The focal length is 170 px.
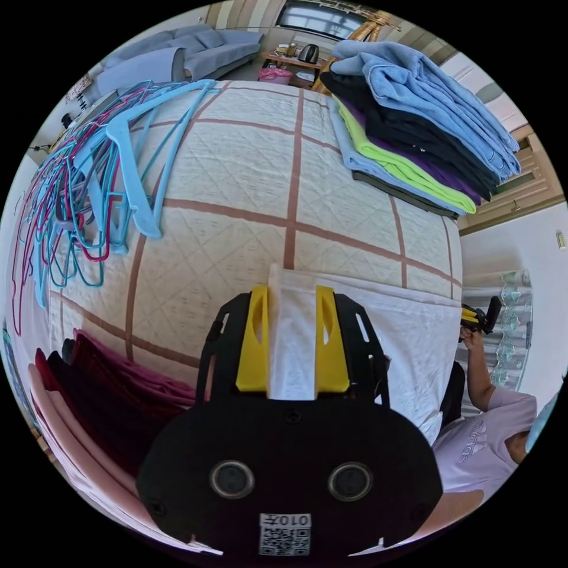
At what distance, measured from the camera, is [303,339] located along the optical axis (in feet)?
0.66

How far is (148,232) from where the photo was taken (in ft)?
0.52

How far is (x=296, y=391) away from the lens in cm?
18.9
